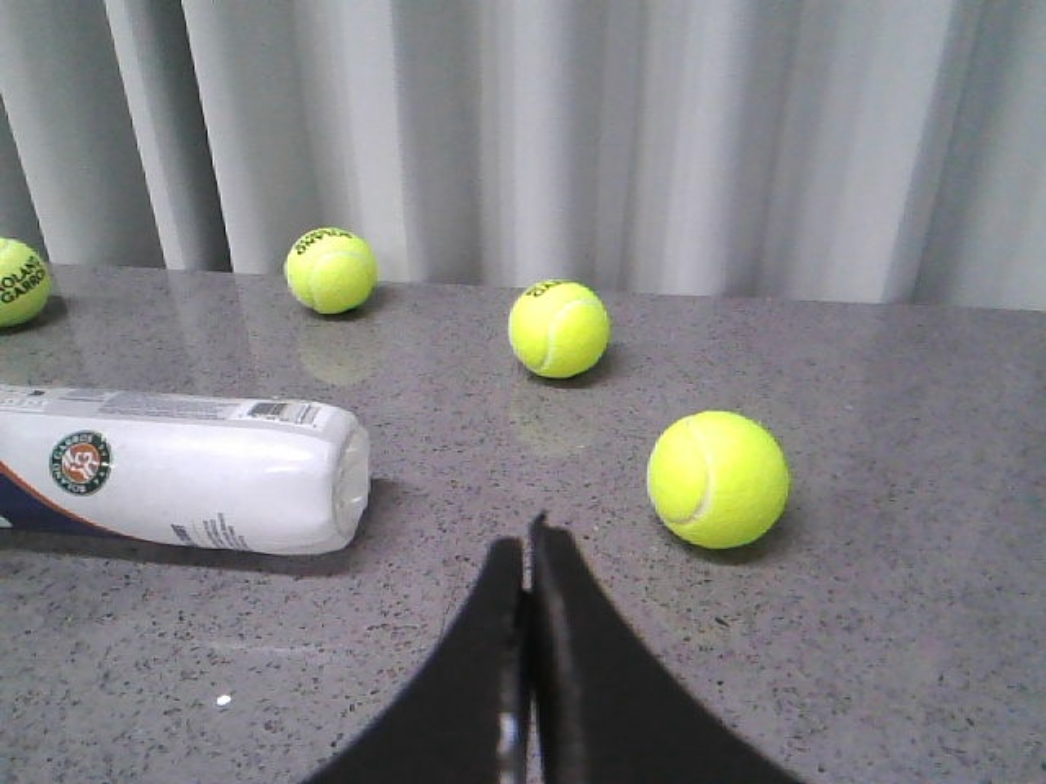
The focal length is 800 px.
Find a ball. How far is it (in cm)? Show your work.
Pixel: (716, 469)
Edge pixels: (648, 480), (788, 480)
Size in the image = 788 − 648 = 140 px
Physical size ≈ 6.5 cm
Depth = focal length × physical size ÷ size in the image = 800 × 6.5 ÷ 140 = 37.1 cm
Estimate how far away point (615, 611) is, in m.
0.09
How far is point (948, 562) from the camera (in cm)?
38.3
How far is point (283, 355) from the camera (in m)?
0.58
